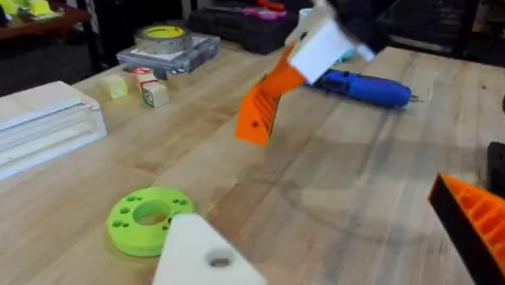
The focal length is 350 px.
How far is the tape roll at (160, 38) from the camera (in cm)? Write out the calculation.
Real span: about 10.9 cm
Edge pixels: (135, 39), (191, 39)
Apparent span = 191 - 135 = 56 px
Depth = focal length * real span / apparent span = 350 * 10.9 / 56 = 68.1 cm
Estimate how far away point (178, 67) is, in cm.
66.1
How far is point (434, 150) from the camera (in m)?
0.527
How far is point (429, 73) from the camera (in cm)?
76.7
